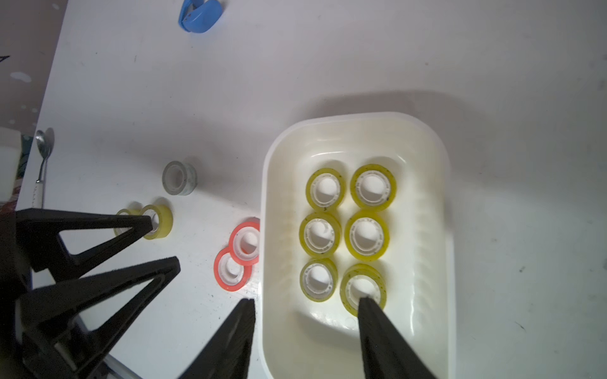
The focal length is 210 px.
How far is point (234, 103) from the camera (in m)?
0.305
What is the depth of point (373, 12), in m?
0.262
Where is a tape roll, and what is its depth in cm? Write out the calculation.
Location: (361, 271)
Endpoints: (340, 295), (384, 282)
Apparent size = sqrt((384 - 340)^2 + (295 - 282)^2) = 46 px
Physical size ≈ 4.8 cm
Distance from the camera = focal length * physical size / apparent size = 210 * 4.8 / 46 = 21.9 cm
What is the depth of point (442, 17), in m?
0.241
